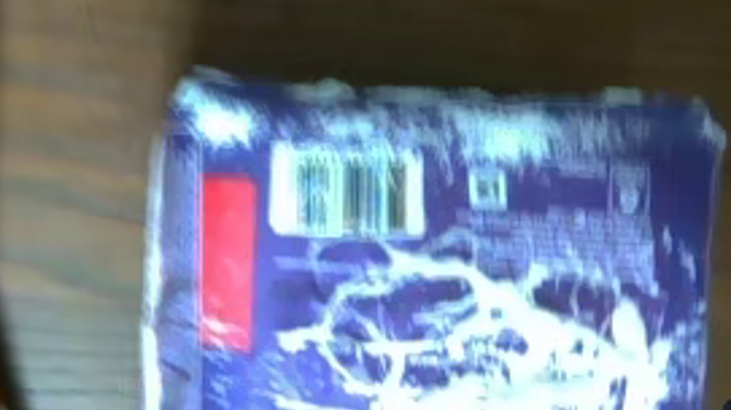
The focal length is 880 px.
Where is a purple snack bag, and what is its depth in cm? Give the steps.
Pixel: (430, 249)
Opposite edges: (145, 348), (703, 376)
Size in pixels = sqrt((703 - 145)^2 + (376 - 348)^2) = 559 px
Actual size ≈ 12.9 cm
Depth = focal length * actual size / size in pixels = 880 * 12.9 / 559 = 20.3 cm
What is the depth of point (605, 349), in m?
0.188
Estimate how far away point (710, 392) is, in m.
0.262
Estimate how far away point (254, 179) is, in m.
0.189
